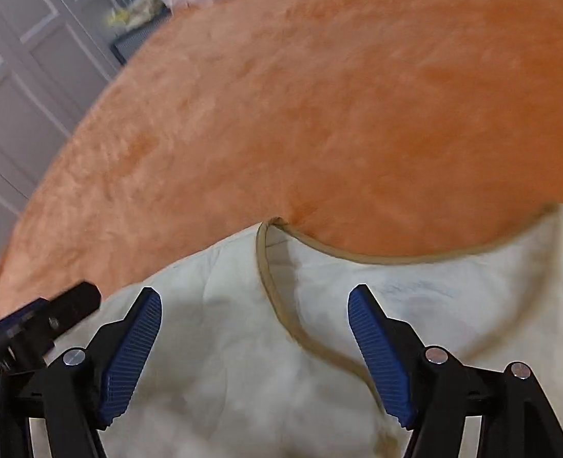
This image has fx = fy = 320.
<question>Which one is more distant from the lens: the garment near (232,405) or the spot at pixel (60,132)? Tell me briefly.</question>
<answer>The spot at pixel (60,132) is further.</answer>
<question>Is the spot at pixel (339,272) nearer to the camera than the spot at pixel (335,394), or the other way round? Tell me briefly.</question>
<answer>It's the spot at pixel (335,394).</answer>
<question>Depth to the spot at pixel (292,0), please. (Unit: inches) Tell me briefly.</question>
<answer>That's 20 in.</answer>
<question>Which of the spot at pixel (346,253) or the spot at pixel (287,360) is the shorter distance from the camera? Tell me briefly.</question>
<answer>The spot at pixel (287,360) sits closer.</answer>
